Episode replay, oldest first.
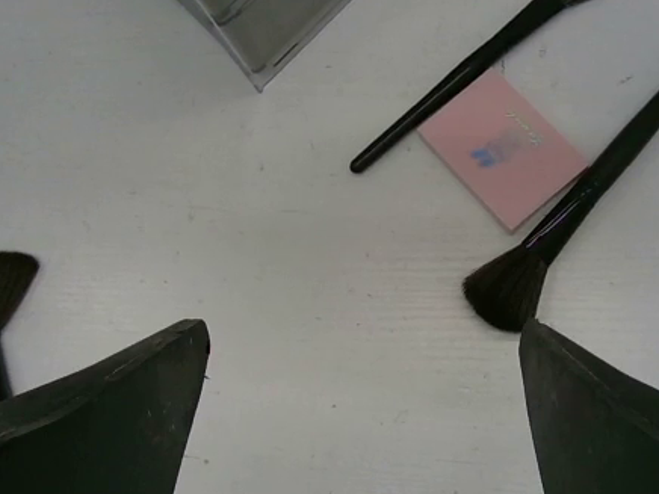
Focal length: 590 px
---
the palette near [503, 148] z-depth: 29 centimeters
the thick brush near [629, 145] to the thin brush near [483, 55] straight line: 9 centimeters
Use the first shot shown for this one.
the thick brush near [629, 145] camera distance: 28 centimeters
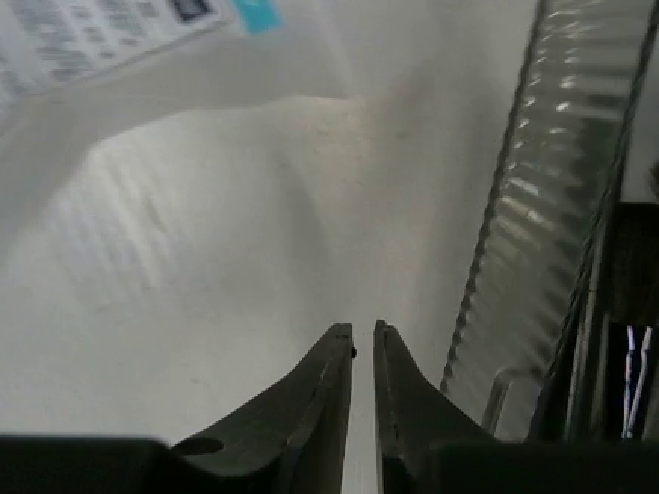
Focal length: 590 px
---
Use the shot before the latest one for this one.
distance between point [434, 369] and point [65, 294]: 21 centimeters
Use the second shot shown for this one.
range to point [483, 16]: 18 centimeters
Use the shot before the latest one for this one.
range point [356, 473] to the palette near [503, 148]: 18 centimeters
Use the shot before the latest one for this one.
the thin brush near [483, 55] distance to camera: 31 centimeters
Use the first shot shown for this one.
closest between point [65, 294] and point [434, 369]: point [434, 369]
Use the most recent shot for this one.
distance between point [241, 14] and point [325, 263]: 8 centimeters
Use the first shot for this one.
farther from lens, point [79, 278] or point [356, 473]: point [79, 278]
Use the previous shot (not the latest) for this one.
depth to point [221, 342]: 32 centimeters
